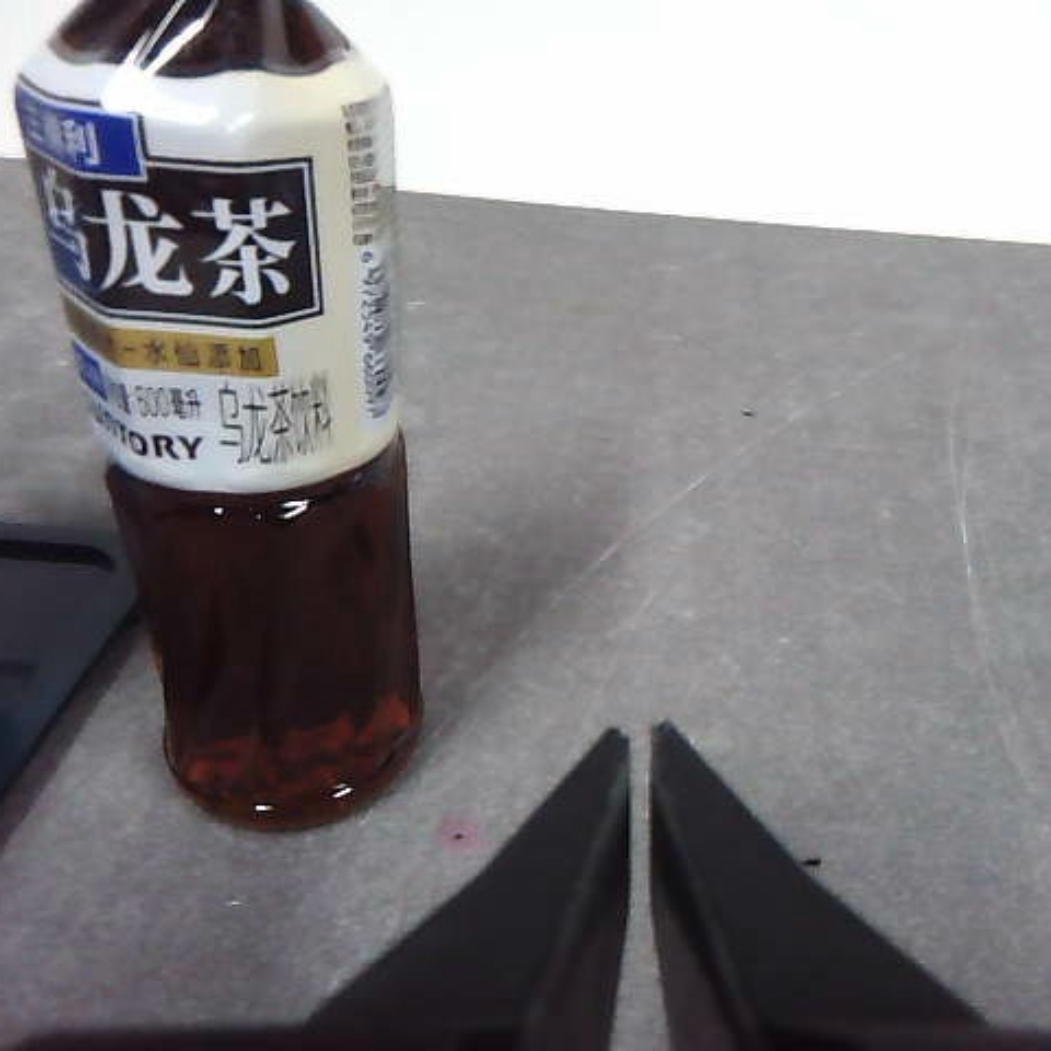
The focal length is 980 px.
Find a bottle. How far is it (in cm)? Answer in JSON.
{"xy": [211, 136], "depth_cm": 15.5}
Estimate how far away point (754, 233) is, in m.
0.67
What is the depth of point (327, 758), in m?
0.23
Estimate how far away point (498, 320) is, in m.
0.51
